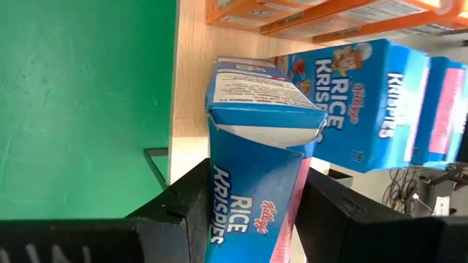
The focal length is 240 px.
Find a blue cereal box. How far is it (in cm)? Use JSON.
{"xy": [267, 123], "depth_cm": 6.9}
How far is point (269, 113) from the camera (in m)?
0.068
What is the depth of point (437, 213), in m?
2.499
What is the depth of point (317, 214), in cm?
7.6
